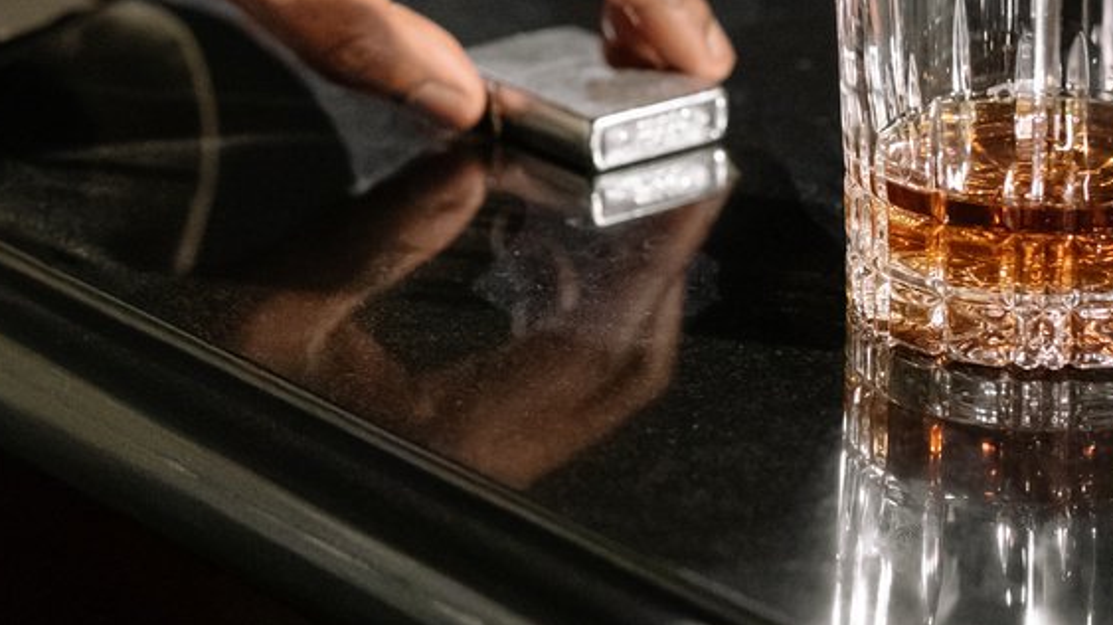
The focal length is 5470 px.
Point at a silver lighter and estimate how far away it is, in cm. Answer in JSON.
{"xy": [594, 101], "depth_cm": 92.4}
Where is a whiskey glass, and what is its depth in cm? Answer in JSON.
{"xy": [1050, 58], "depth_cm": 85.4}
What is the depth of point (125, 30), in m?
0.992
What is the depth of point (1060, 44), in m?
0.853
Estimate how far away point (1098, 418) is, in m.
0.831
